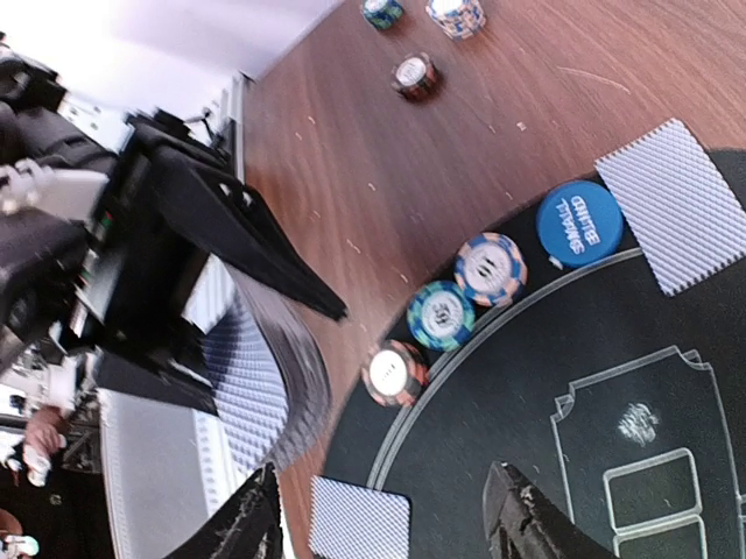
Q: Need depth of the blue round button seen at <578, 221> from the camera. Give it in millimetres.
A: Depth: 196 mm.
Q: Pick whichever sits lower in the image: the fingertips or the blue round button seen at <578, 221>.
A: The fingertips are lower in the image.
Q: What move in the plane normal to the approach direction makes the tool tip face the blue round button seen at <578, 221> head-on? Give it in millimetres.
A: Jog 107 mm right and 36 mm up.
